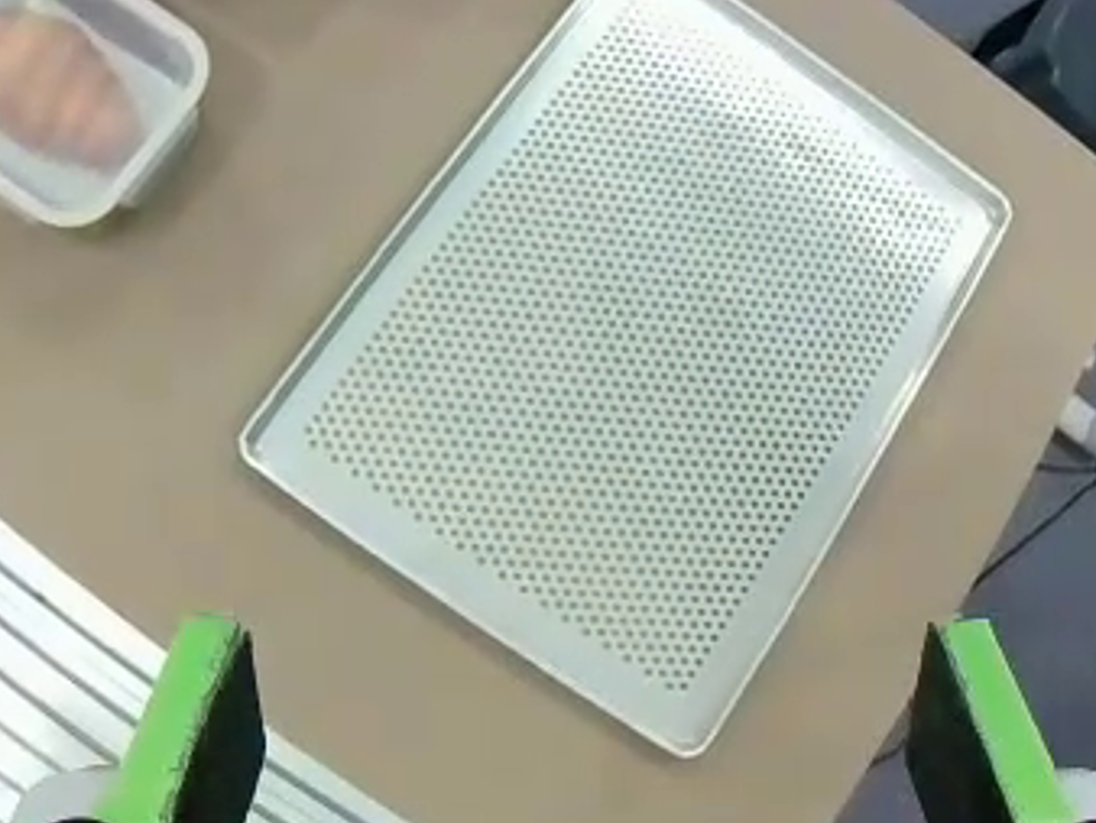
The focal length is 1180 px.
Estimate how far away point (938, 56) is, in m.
0.759
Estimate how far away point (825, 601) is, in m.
0.659
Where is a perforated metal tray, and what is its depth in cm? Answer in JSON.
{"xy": [604, 396], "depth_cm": 66.4}
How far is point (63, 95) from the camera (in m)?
0.644
